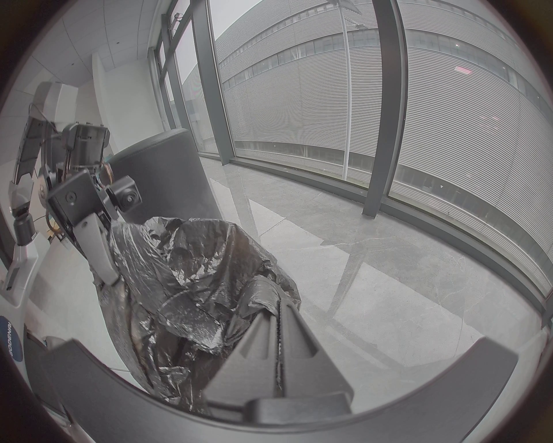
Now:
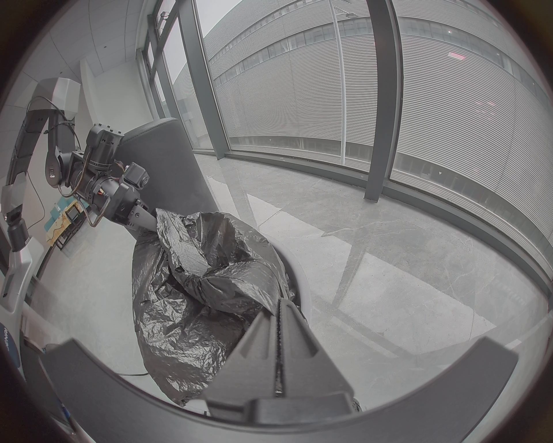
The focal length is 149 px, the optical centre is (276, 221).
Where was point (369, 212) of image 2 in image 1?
[366, 228]
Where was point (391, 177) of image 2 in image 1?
[390, 193]
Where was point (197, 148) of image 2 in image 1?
[203, 151]
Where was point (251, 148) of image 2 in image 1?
[256, 155]
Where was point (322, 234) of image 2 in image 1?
[320, 247]
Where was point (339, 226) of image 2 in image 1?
[336, 240]
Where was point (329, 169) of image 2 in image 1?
[330, 182]
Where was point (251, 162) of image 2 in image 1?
[255, 169]
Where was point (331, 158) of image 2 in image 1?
[334, 168]
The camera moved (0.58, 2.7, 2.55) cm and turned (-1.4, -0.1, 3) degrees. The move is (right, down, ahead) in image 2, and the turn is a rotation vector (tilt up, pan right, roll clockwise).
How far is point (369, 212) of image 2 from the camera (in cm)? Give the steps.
Same point in image 1: (366, 228)
Lens distortion: too large to triangulate
Depth ~ 48.6 cm
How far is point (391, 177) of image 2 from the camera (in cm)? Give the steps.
Same point in image 1: (390, 193)
Lens distortion: too large to triangulate
Depth ~ 52.7 cm
